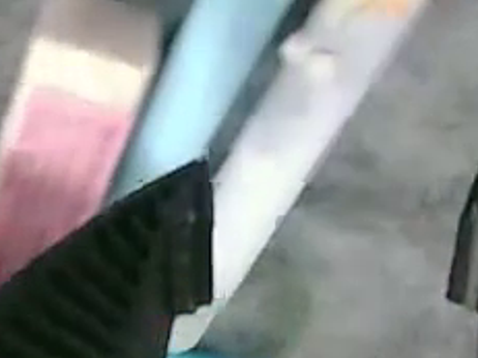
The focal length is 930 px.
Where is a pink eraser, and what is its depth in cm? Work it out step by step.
Location: (94, 54)
Edge pixels: (1, 136), (113, 176)
Apparent size = sqrt((113 - 1)^2 + (176 - 136)^2) = 119 px
Real size: about 1.6 cm
Depth = focal length * real size / apparent size = 930 * 1.6 / 119 = 12.5 cm
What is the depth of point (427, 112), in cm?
13.7
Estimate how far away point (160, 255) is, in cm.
11.2
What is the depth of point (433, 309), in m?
0.16
